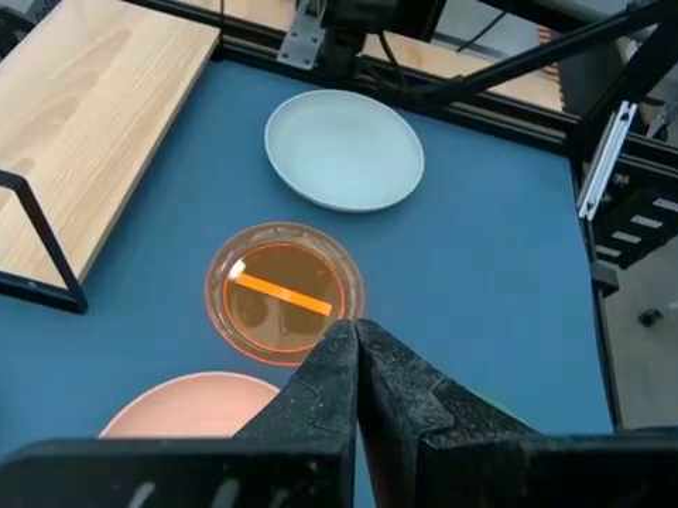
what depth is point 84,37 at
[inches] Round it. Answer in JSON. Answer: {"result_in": 21}
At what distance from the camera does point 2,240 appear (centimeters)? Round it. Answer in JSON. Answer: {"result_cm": 38}
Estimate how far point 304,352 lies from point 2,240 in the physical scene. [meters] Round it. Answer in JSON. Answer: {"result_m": 0.28}
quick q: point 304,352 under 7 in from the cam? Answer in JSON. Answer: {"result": false}
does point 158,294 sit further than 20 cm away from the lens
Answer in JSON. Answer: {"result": true}
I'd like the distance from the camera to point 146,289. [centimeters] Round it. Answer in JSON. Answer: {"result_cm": 43}
